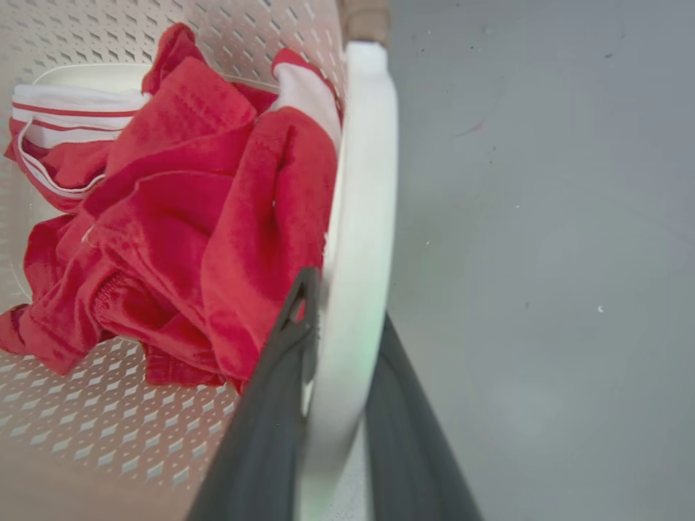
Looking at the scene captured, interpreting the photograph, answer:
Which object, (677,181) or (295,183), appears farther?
(677,181)

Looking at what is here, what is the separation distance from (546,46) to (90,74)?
34.7 centimetres

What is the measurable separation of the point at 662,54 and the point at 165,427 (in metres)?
0.434

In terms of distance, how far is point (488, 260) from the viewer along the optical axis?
288 millimetres

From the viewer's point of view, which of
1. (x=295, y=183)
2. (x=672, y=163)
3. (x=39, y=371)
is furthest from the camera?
(x=672, y=163)

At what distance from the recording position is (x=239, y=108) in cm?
16.4

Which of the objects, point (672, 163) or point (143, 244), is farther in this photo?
point (672, 163)

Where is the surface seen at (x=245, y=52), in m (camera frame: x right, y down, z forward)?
(-0.060, -0.122, 0.204)

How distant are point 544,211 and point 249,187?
24.8 centimetres

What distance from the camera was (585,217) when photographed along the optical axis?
0.284 m

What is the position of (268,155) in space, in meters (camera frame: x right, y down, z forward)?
(-0.033, -0.044, 0.146)

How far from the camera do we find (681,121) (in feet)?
0.912

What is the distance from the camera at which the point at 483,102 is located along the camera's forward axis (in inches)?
11.55

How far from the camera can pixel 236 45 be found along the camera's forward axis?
203 millimetres

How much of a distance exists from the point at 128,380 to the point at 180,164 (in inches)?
5.51

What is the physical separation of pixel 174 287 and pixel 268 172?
0.207 ft

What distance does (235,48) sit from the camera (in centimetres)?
20.5

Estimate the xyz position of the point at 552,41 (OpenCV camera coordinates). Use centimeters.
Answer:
(16.0, -17.2, 28.2)

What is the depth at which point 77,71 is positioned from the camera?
24.1 centimetres

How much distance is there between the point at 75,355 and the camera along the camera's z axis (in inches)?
7.77

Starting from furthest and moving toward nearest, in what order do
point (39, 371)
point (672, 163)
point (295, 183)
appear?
1. point (672, 163)
2. point (39, 371)
3. point (295, 183)

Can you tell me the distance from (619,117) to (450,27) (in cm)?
15.0

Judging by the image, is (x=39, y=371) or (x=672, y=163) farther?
(x=672, y=163)
